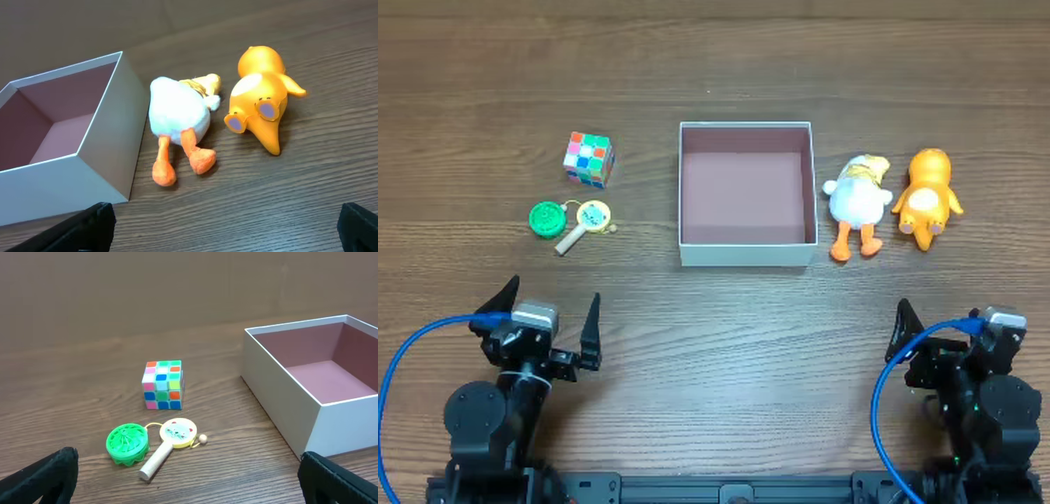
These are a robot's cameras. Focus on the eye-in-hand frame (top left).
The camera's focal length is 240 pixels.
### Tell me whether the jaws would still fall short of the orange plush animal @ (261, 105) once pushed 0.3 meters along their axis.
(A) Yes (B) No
(B) No

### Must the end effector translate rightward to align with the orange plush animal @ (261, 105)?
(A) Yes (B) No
(A) Yes

